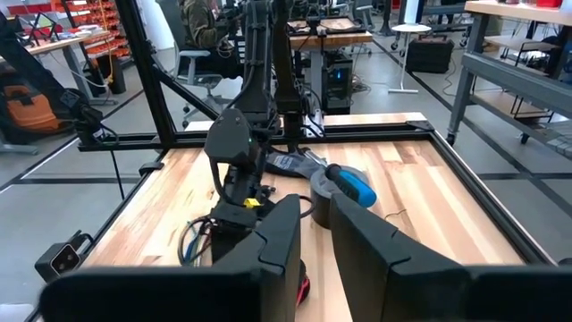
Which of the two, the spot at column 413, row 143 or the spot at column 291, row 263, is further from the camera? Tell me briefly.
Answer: Probably the spot at column 413, row 143.
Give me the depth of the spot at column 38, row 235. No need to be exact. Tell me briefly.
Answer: 167cm, roughly.
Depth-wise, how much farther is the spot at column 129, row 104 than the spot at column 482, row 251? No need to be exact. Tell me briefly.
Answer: About 306cm further away.
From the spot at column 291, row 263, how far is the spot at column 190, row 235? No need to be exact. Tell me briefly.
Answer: Somewhere around 51cm.
